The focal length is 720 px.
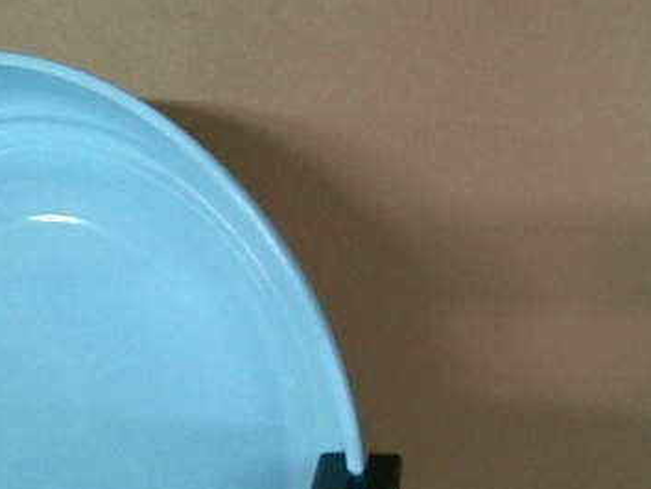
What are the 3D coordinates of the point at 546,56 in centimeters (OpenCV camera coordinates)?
(6.5, -5.5, 20.3)

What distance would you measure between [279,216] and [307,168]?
17mm

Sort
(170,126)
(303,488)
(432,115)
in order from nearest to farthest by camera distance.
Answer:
(170,126), (303,488), (432,115)

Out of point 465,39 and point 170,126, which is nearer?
point 170,126

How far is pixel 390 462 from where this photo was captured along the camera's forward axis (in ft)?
0.50

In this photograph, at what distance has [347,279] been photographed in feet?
0.73

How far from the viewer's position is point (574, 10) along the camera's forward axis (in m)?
0.20

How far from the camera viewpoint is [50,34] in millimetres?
223

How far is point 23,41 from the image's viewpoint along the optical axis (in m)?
0.23

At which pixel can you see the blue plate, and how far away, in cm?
(37, 368), 21.2 cm

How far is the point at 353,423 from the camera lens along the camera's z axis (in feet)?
0.53

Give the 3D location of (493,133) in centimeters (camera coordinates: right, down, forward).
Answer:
(5.0, -3.3, 20.9)

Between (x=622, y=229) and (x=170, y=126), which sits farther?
(x=622, y=229)

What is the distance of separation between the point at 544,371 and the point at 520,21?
107 mm

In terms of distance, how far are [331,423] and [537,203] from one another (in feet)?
0.29

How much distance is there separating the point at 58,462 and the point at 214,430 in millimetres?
50

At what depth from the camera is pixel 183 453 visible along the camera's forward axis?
0.673 ft

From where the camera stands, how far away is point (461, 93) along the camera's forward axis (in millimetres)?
208
